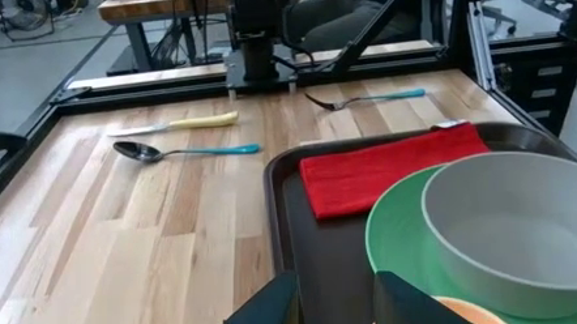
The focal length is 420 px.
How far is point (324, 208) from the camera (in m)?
0.464
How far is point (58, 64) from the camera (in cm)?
372.7
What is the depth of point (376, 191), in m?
0.486
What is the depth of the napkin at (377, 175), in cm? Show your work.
Physical span ≈ 23.5 cm
Endpoints: (307, 191), (486, 151)
Apparent span = √((486 - 307)² + (191 - 151)²) = 183 px
Depth = focal length · physical span / apparent span = 420 · 23.5 / 183 = 53.9 cm
